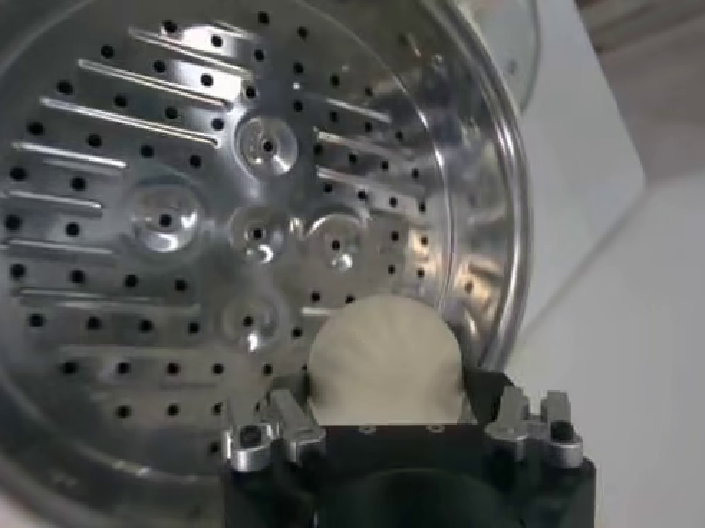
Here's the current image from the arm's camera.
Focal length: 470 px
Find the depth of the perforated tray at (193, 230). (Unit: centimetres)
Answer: Roughly 26.4 centimetres.
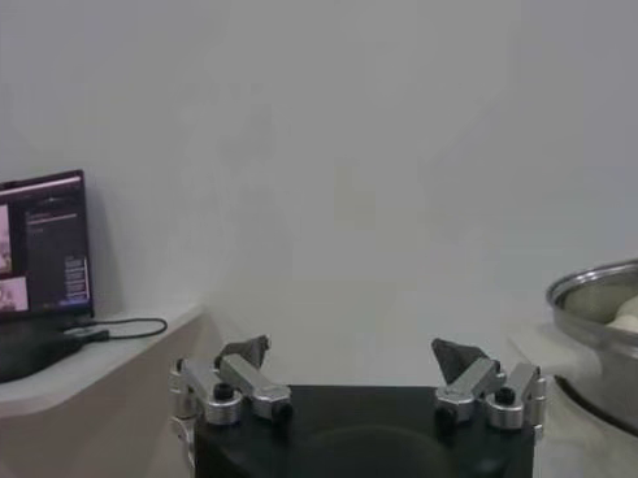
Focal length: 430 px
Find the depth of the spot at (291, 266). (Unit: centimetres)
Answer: Roughly 70.2 centimetres.
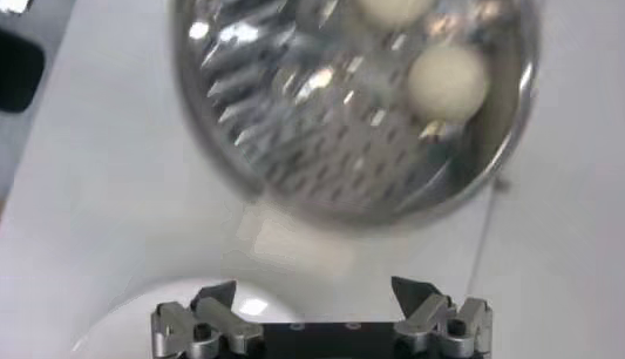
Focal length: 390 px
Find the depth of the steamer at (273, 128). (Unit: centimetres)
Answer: Roughly 33.4 centimetres.
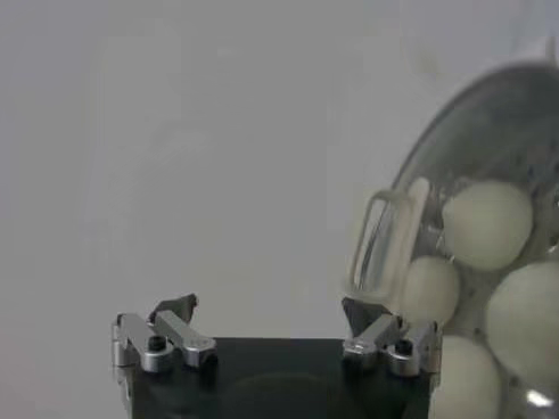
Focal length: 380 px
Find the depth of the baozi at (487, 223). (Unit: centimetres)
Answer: Roughly 32.7 centimetres.
